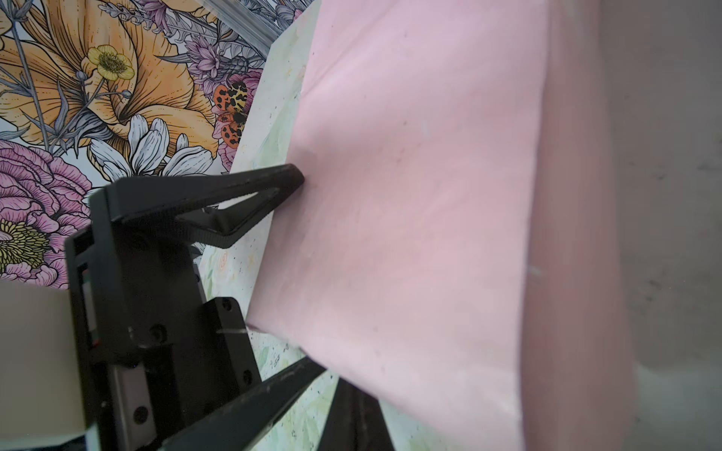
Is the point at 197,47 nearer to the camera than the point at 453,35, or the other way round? The point at 453,35.
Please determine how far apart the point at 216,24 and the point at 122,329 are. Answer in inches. About 29.3 in.
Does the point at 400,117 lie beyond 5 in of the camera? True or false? False.
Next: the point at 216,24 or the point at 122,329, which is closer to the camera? The point at 122,329.
